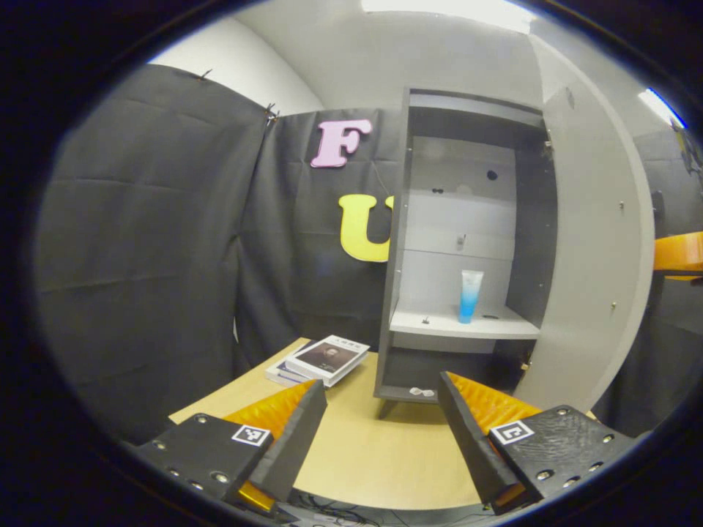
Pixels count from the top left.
Of point (497, 298) and point (209, 229), the one sitting further away is point (209, 229).
Of the pair point (419, 185) and point (202, 391), the one farther out is point (202, 391).
The depth of point (341, 233) is 1.05 metres.
